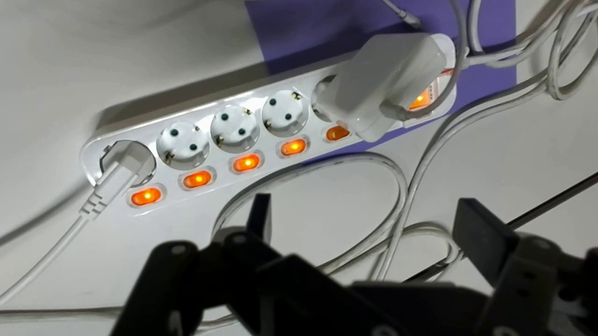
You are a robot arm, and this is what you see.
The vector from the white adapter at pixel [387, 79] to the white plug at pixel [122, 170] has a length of 0.19 m.
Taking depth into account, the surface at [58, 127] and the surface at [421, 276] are 0.44 m apart.
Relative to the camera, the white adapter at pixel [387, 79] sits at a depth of 0.21 m.
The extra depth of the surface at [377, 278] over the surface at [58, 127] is 0.15 m.
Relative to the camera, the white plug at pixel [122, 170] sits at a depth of 0.24 m.
